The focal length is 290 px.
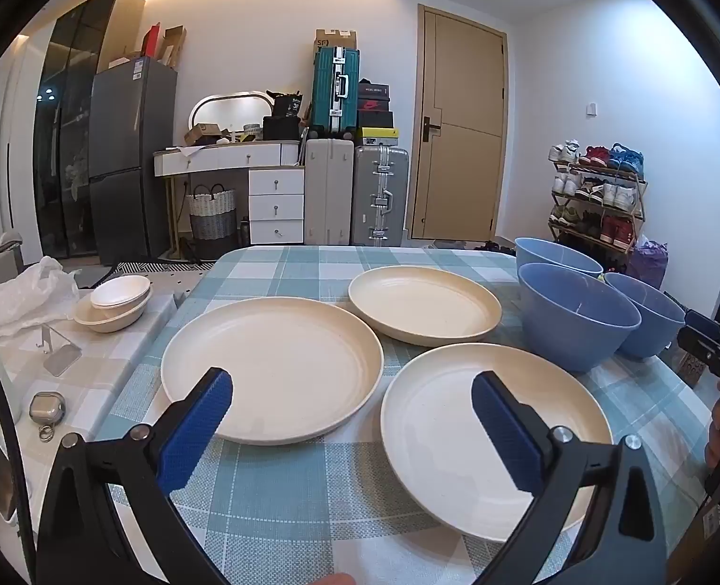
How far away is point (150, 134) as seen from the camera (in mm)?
1330

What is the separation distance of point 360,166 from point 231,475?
175.8 cm

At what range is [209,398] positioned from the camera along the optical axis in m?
0.09

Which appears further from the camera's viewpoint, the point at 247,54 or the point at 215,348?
the point at 247,54

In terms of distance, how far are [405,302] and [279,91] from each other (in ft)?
6.87

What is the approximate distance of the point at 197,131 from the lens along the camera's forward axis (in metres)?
1.40

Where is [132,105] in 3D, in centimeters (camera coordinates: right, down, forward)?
(-144.5, -118.5, 111.0)

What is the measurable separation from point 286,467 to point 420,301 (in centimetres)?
28.4

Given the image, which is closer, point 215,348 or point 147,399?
point 147,399

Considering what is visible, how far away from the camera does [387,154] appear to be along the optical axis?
1641mm

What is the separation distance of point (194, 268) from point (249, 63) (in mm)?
1573

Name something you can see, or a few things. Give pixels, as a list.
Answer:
- plastic bag [32,294]
- small metal case [45,408]

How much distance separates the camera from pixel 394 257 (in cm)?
57.5

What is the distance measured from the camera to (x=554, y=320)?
8.95 inches

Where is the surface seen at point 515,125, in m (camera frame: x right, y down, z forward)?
(1.487, -1.564, 2.115)

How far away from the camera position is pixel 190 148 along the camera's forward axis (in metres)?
1.38

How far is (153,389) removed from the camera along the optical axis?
200 millimetres
